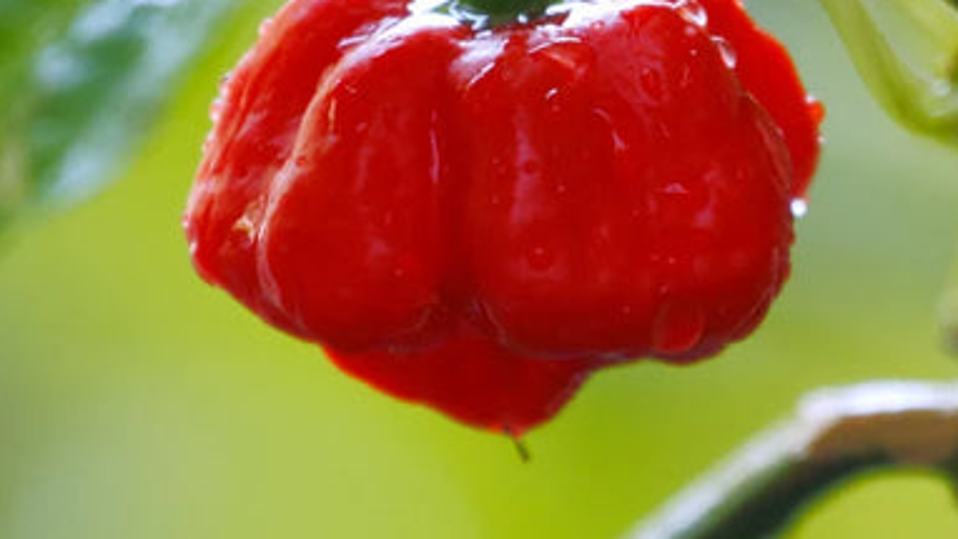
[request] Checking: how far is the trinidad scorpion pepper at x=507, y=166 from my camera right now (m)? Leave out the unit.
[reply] 0.247
